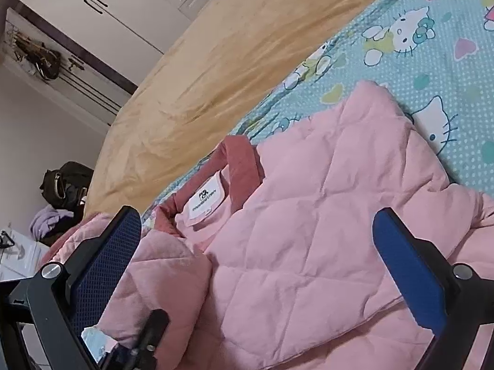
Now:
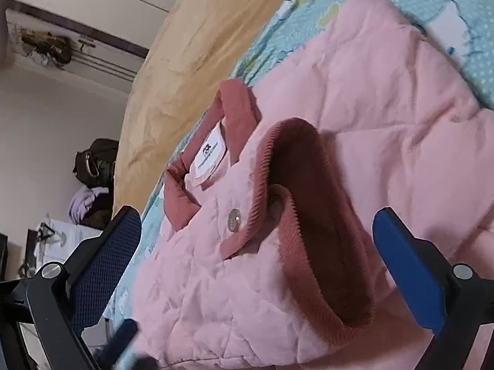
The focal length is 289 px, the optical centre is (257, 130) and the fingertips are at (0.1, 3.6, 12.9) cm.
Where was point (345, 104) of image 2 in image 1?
[348, 172]
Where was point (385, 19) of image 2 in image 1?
[386, 110]
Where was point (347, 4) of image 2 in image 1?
[357, 91]
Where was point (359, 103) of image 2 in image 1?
[360, 172]
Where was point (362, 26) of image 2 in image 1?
[368, 112]
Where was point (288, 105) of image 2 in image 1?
[299, 167]
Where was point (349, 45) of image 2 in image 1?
[356, 126]
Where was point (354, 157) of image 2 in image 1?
[352, 213]
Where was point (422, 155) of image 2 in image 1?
[404, 213]
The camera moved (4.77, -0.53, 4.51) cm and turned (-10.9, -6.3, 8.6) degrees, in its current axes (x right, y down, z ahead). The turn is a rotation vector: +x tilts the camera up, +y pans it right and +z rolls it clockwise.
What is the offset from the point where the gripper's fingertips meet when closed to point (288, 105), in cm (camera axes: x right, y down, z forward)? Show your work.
Same point in image 1: (299, 167)
Lens distortion: small
Corrected for the turn = (299, 167) rotated by (10.9, 6.3, -8.6) degrees = (333, 103)
Parallax in x = 333 - 288 = 45 px
Pixels from centre = 333 - 257 = 76 px
Depth = (focal length * move right - pixels from centre * move ahead) / parallax = (289 * 4.77 - 76 * 4.51) / 45 = (1378.53 - 342.76) / 45 = 1035.77 / 45 = 23.0 cm
Right of the camera ~ 2.6 cm
Down from the camera ~ -2.1 cm
Offset = (right, down, depth) - fingertips = (2.6, -2.1, 23.0) - (0.1, 3.6, 12.9) = (2.5, -5.7, 10.1) cm
Between the fingers? no
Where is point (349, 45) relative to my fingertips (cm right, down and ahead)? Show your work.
Same point in image 1: (356, 126)
Lens distortion: small
Corrected for the turn = (356, 126) rotated by (10.9, 6.3, -8.6) degrees = (390, 50)
Parallax in x = 390 - 349 = 41 px
Pixels from centre = 390 - 257 = 133 px
Depth = (focal length * move right - pixels from centre * move ahead) / parallax = (289 * 4.77 - 133 * 4.51) / 41 = (1378.53 - 599.83) / 41 = 778.7 / 41 = 19.0 cm
Right of the camera ~ 6.5 cm
Down from the camera ~ -6.1 cm
Offset = (right, down, depth) - fingertips = (6.5, -6.1, 19.0) - (0.1, 3.6, 12.9) = (6.4, -9.7, 6.1) cm
Between the fingers? no
